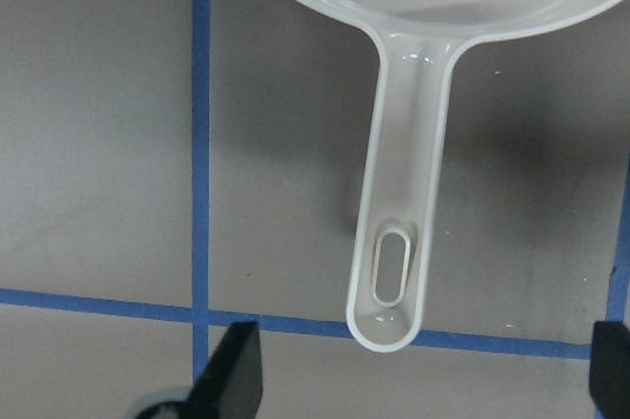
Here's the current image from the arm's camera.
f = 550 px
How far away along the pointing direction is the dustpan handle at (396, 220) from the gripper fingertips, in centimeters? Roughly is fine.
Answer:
about 8 cm
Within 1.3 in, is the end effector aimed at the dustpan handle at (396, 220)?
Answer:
yes
